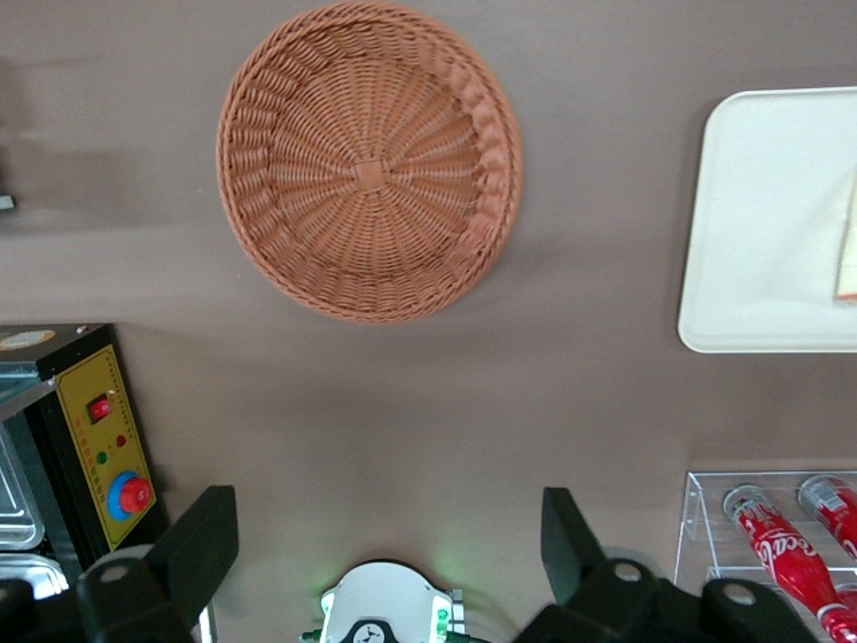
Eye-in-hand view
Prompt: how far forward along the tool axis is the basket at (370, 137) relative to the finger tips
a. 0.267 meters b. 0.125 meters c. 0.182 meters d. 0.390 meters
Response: d

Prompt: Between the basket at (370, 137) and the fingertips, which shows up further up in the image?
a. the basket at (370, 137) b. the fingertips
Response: a

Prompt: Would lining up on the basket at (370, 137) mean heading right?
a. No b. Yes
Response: a

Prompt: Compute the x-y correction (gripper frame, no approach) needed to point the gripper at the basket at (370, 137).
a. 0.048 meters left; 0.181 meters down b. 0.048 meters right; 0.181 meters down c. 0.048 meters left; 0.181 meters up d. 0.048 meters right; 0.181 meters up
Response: c

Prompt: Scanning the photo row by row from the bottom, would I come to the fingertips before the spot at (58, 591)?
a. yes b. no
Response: b

